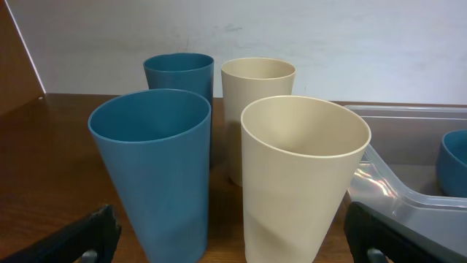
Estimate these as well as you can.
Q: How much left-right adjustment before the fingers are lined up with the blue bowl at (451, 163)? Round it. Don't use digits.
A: Right by twenty-seven centimetres
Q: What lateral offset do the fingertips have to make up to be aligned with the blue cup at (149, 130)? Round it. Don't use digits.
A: Left by eight centimetres
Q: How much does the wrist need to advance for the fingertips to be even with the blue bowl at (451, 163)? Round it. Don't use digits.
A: Eighteen centimetres
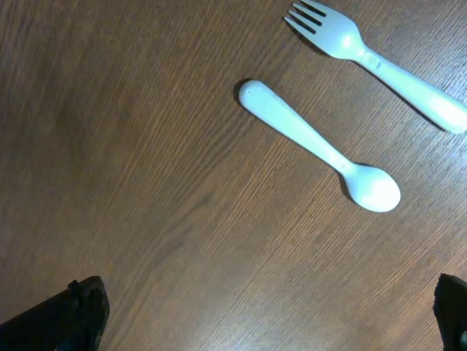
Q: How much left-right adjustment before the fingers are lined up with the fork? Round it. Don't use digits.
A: Right by four centimetres
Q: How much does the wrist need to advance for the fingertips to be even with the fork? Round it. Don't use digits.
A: Seventeen centimetres
